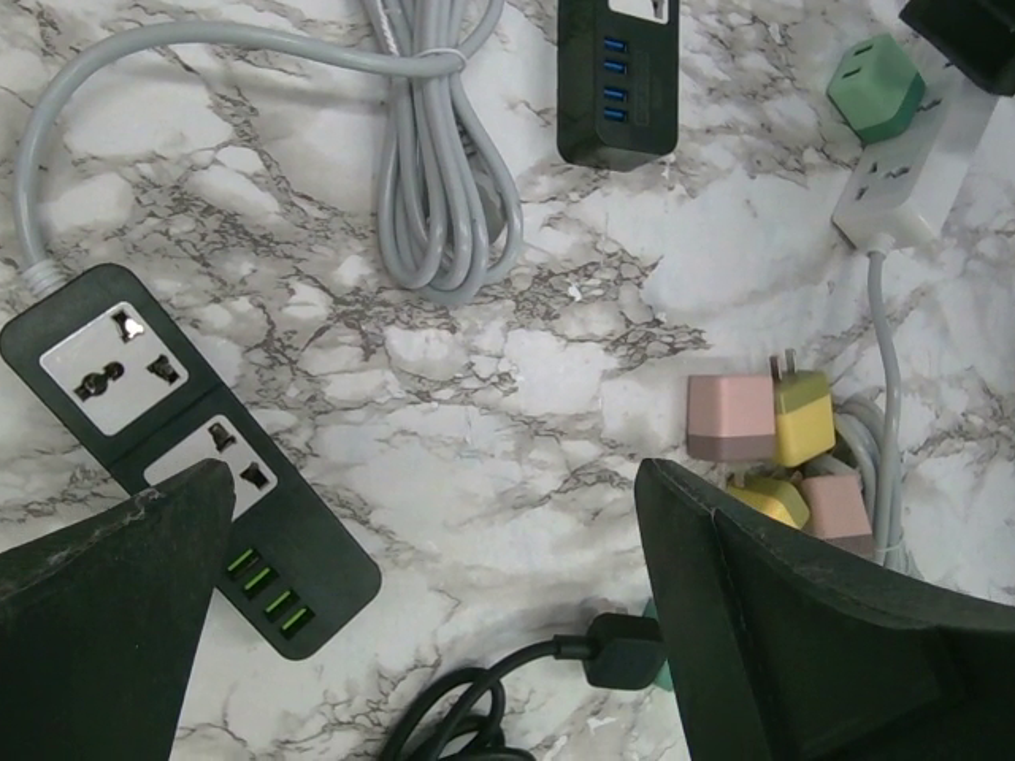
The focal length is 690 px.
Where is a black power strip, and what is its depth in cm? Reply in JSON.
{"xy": [97, 349], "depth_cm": 22.8}
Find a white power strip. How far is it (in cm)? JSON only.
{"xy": [901, 191], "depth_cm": 37.8}
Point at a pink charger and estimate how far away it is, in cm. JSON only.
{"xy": [733, 424], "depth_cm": 35.3}
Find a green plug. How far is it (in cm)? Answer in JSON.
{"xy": [877, 87], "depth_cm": 39.1}
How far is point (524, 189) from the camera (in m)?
0.33
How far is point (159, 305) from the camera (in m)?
0.24
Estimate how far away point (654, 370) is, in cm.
36.3
